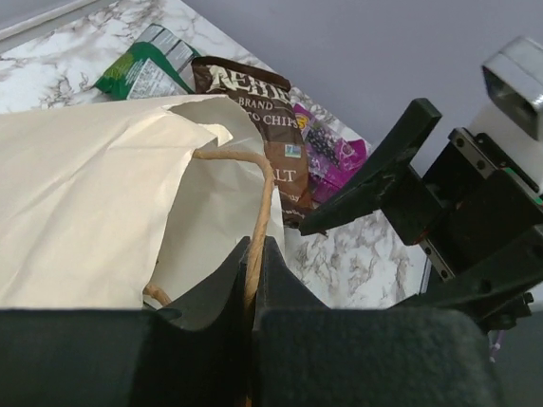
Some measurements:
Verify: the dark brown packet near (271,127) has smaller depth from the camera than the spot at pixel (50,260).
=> No
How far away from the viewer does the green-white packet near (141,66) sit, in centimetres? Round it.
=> Approximately 52 centimetres
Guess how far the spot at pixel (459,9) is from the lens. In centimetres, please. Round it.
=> Approximately 57 centimetres
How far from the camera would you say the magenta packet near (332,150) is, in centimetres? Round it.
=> Approximately 59 centimetres
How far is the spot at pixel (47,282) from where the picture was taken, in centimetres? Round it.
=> Approximately 14 centimetres
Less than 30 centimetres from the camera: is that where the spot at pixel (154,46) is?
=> No
